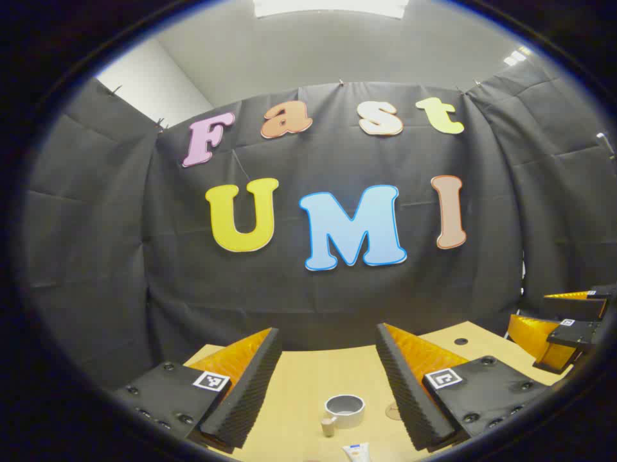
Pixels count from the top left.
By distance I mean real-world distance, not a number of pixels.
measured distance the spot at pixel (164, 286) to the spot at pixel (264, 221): 65.4 cm
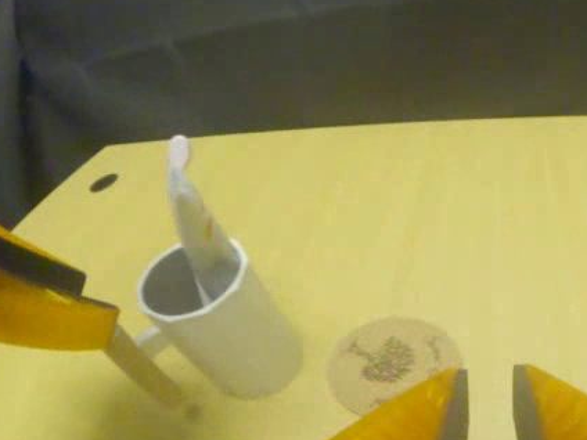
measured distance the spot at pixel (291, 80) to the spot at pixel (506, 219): 46.0 cm
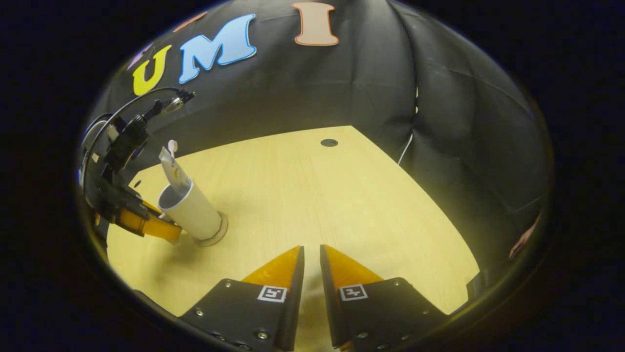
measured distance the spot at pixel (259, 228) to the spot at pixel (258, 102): 49.9 cm
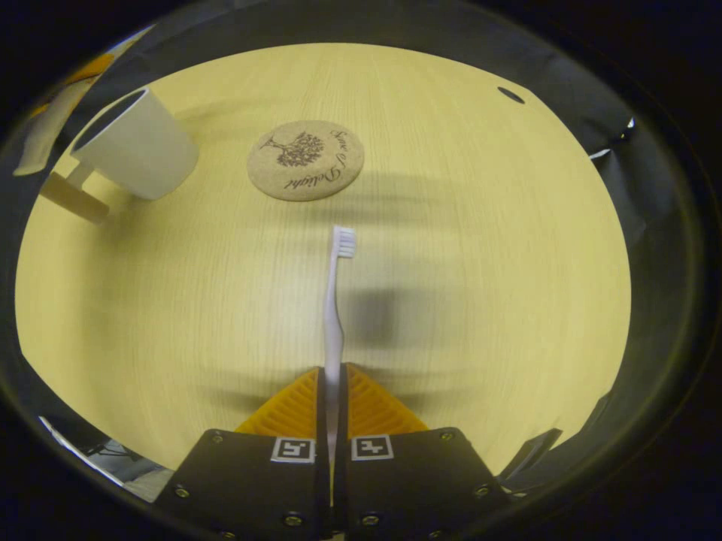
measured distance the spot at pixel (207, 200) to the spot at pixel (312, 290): 11.4 cm
